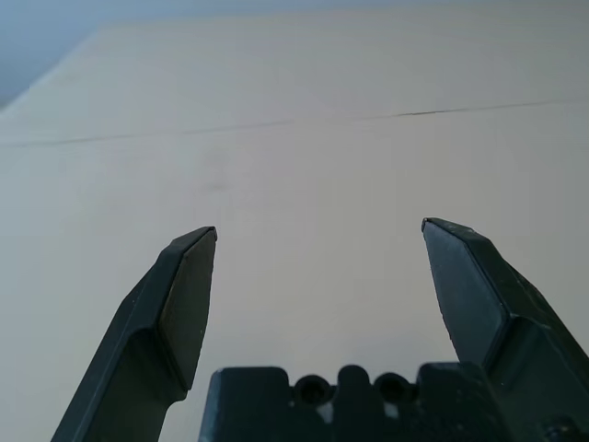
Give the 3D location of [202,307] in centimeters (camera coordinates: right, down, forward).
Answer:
(-2.6, 2.4, 10.5)

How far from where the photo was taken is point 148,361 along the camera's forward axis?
78 millimetres

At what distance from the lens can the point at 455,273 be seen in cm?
9.7

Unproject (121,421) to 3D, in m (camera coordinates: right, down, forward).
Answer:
(-0.032, 0.037, 0.067)

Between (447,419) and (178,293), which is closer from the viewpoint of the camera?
(447,419)

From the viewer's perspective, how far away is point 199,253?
105 millimetres

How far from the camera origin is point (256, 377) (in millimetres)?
64

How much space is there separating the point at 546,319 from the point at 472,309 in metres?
0.018

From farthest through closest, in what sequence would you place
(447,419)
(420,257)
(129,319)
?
1. (420,257)
2. (129,319)
3. (447,419)

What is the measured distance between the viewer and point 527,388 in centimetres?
7.3

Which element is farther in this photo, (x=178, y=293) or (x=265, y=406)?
(x=178, y=293)

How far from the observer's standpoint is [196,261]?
10.2 centimetres

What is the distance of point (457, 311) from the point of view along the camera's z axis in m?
0.095

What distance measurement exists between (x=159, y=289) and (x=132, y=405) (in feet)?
0.079

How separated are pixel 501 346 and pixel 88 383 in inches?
3.18

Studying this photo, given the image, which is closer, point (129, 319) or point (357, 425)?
point (357, 425)

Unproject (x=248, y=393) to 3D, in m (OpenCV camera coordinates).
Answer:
(-0.008, 0.029, 0.061)

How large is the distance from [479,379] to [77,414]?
0.220 feet

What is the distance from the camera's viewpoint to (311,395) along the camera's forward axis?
0.064m

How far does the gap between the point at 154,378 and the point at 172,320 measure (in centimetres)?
1.3

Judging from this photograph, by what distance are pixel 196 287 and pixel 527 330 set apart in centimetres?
7.9

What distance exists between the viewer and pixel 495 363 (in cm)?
7.7

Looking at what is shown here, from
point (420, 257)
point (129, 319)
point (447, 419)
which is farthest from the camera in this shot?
point (420, 257)
